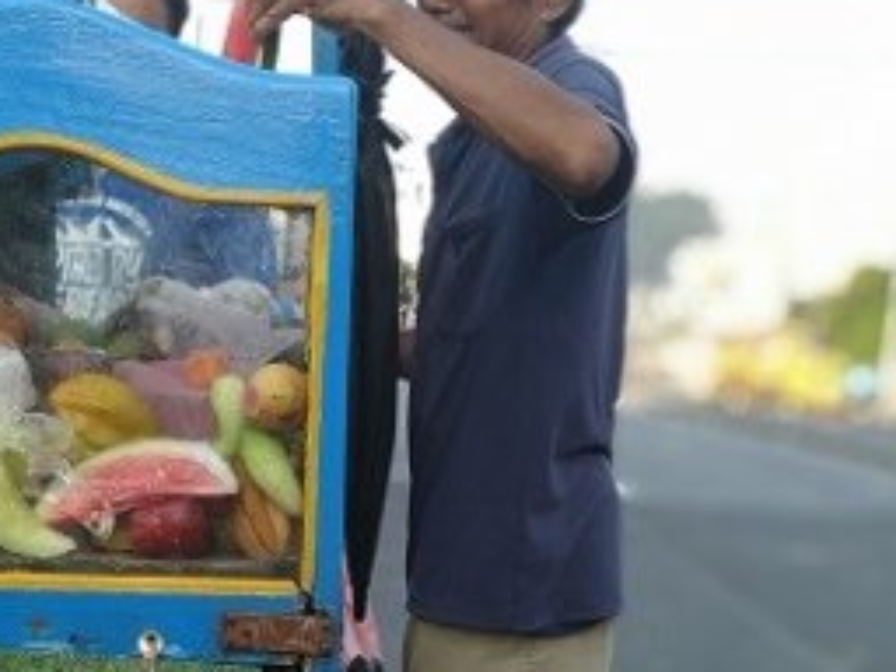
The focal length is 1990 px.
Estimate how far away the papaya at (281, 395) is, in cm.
252.3
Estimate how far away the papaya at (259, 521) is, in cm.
255.1
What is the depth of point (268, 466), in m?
2.537
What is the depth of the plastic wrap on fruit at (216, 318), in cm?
258.2
